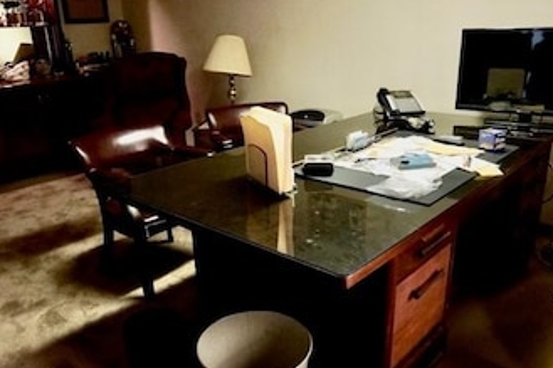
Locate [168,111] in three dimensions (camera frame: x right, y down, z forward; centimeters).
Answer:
(-97, -64, 413)

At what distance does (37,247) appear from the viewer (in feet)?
9.57

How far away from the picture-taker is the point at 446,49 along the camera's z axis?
2973 millimetres

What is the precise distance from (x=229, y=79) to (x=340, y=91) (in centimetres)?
121

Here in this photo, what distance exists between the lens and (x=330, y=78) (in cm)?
361

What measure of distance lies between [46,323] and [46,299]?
22 cm

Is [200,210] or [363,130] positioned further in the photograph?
[363,130]

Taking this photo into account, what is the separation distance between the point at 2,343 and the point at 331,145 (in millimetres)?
1729

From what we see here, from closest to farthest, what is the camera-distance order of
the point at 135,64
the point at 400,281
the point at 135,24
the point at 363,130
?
the point at 400,281, the point at 363,130, the point at 135,64, the point at 135,24

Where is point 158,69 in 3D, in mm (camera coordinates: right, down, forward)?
(-1049, -1009, 4113)

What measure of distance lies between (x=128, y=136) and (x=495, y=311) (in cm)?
210

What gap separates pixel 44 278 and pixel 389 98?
213 centimetres

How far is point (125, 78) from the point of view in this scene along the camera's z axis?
399 cm

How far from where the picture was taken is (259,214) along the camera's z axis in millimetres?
1359

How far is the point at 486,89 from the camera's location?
2.36m

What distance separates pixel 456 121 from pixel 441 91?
0.60 m

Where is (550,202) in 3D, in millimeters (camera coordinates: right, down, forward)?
(1677, 118, 2862)

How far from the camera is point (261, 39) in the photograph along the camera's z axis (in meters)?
3.98

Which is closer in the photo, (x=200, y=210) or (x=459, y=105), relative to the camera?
(x=200, y=210)

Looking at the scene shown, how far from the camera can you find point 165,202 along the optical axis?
1473 millimetres

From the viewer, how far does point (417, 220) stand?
126cm

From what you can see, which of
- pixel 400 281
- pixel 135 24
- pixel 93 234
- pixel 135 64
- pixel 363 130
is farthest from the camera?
pixel 135 24

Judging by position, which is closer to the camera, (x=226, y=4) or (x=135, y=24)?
(x=226, y=4)
